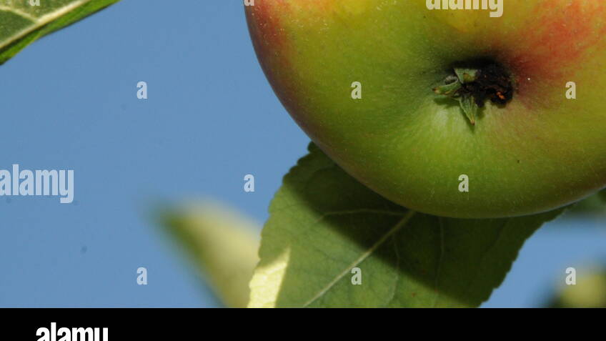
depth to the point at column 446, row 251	30.2 centimeters.
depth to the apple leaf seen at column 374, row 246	30.1 centimeters.
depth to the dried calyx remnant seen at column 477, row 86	25.2 centimeters.
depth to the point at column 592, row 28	23.7 centimeters.
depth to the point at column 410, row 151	25.4 centimeters.
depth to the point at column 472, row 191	25.6 centimeters.
